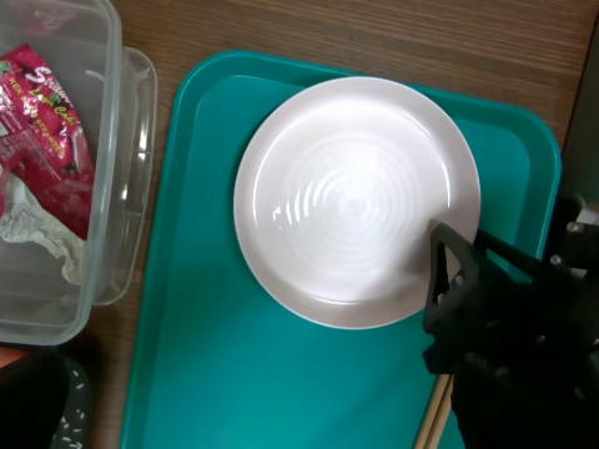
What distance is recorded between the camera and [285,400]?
0.331 metres

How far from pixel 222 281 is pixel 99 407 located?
5.62 inches

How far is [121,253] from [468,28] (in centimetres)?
32.5

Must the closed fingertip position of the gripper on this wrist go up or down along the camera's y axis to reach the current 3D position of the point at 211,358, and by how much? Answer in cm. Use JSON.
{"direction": "down", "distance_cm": 7.3}

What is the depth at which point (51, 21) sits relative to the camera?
267 mm

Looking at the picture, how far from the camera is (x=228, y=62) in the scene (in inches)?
11.54

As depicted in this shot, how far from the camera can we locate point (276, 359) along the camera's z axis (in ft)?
1.073

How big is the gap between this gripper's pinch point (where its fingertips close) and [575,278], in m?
0.193

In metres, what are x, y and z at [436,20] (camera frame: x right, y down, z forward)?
(0.107, -0.160, 0.328)

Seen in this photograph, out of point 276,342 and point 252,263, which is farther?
point 276,342

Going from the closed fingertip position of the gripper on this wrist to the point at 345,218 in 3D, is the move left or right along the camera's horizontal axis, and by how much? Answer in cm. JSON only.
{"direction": "right", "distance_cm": 4.5}

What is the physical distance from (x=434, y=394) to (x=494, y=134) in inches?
8.63

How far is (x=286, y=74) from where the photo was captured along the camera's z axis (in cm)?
30.3

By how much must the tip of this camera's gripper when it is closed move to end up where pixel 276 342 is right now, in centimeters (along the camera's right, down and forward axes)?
(-0.9, 6.1, 23.1)

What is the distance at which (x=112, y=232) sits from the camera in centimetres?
28.7

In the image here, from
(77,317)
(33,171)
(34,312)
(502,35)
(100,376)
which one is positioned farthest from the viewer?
(502,35)

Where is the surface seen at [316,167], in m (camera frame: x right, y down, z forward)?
(0.012, -0.043, 0.314)

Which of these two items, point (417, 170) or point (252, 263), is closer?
point (252, 263)

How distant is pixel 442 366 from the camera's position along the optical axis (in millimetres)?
252

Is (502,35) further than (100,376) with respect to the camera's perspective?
Yes

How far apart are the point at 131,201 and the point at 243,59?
0.134 metres

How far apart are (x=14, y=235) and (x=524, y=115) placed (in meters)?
0.384

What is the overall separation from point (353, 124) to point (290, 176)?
0.063 m

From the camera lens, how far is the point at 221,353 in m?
0.319

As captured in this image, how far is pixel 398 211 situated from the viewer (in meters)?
0.327

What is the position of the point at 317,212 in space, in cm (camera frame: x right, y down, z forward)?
(1.3, -0.9, 31.7)

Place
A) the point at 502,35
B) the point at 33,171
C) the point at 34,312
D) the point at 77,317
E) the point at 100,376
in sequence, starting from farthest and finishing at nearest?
the point at 502,35
the point at 100,376
the point at 34,312
the point at 33,171
the point at 77,317
